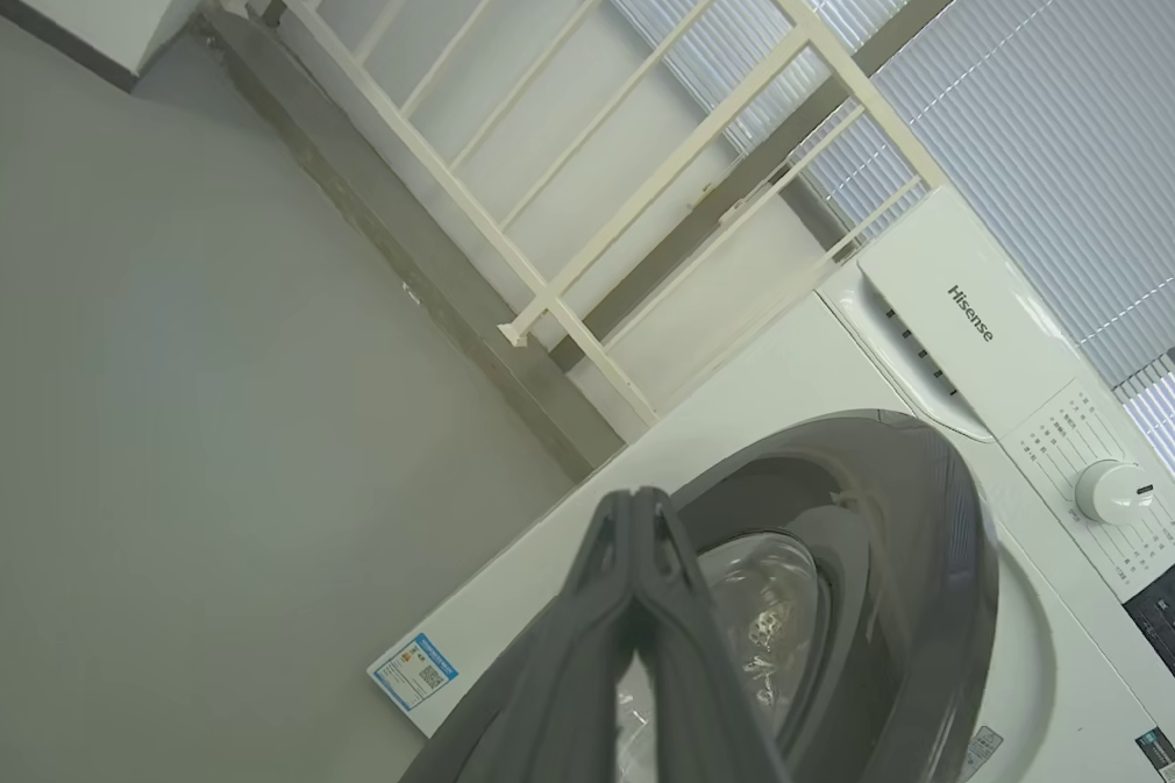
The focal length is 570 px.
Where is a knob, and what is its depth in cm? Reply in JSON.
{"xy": [1113, 490], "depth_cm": 44.2}
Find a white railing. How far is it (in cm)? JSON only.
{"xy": [809, 36], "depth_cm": 96.4}
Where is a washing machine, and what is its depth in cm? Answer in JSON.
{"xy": [1145, 673], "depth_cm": 47.8}
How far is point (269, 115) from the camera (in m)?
1.128
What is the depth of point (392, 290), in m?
1.162
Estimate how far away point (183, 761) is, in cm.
48.8
